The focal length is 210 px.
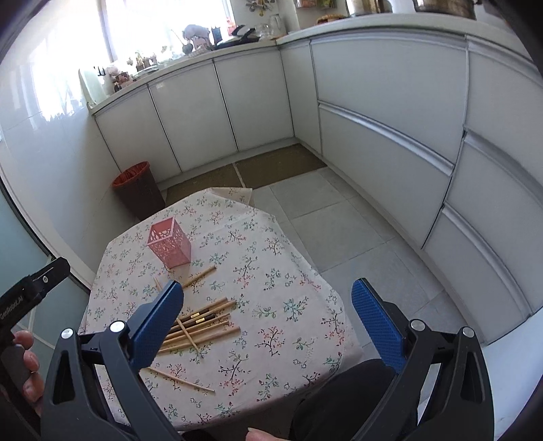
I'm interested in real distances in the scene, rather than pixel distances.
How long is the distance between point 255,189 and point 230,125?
18.41 inches

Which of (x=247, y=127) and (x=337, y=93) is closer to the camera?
(x=337, y=93)

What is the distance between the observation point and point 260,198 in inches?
41.63

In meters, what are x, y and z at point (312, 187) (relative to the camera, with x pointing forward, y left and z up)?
(1.049, -0.230, 0.190)

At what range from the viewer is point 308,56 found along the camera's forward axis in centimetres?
73.0

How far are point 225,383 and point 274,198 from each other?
34.01 inches

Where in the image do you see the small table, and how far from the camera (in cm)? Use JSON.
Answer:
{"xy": [288, 339], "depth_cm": 32.4}

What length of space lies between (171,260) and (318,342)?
0.380 m

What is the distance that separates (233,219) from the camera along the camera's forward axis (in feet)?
1.900

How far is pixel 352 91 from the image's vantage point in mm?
605

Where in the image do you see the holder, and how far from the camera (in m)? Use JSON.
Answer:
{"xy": [169, 243], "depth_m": 0.436}

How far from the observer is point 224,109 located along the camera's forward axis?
110.9cm

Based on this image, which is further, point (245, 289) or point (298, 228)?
point (298, 228)

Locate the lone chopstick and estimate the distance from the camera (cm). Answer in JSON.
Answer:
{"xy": [185, 380], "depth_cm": 28.5}

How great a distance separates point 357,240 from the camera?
761 mm

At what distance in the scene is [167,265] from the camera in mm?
479

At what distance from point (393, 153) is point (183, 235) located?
67.3cm

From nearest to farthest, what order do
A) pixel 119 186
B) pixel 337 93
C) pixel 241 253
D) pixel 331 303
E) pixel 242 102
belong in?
pixel 331 303 < pixel 241 253 < pixel 337 93 < pixel 119 186 < pixel 242 102

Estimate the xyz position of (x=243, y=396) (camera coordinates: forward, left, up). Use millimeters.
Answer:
(258, 40, -285)

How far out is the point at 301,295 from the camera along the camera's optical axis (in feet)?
1.251
